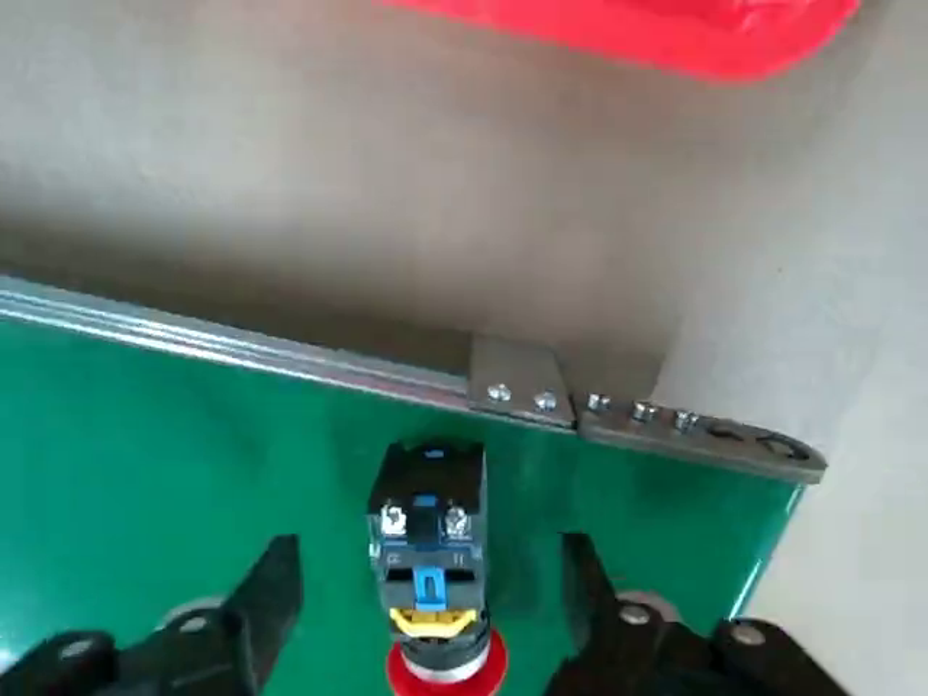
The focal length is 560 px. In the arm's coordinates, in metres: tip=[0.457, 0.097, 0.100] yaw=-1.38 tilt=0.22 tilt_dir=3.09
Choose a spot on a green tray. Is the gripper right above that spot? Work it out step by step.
Green tray: at (155, 464)
Going straight down, the gripper lands at: (435, 547)
Error right in the image ≈ -0.098 m
Error up in the image ≈ 0.007 m
Image right, in the arm's axes = (cos(yaw), sin(yaw)) = (cos(-1.38), sin(-1.38)) = (0.190, -0.982)
Image up, in the arm's axes = (-sin(yaw), cos(yaw)) = (0.982, 0.190)
Move = error right * image right + error up * image up = -0.098 * (0.190, -0.982) + 0.007 * (0.982, 0.190) = (-0.012, 0.098) m
Target = tip + move = (0.457, 0.097) + (-0.012, 0.098) = (0.445, 0.195) m
Distance to move = sqrt((-0.012)^2 + 0.098^2) = 0.099 m
Lined up (within 0.02 m)? 0.099 >= 0.02, so no
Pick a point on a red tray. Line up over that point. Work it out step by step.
Red tray: at (722, 39)
Going straight down, the gripper lands at: (435, 547)
Error right in the image ≈ 0.083 m
Error up in the image ≈ 0.135 m
Image right, in the arm's axes = (cos(yaw), sin(yaw)) = (cos(-1.38), sin(-1.38)) = (0.190, -0.982)
Image up, in the arm's axes = (-sin(yaw), cos(yaw)) = (0.982, 0.190)
Move = error right * image right + error up * image up = 0.083 * (0.190, -0.982) + 0.135 * (0.982, 0.190) = (0.148, -0.056) m
Target = tip + move = (0.457, 0.097) + (0.148, -0.056) = (0.605, 0.041) m
Distance to move = sqrt(0.148^2 + (-0.056)^2) = 0.158 m
Lined up before the move (within 0.02 m)? 0.158 >= 0.02, so no
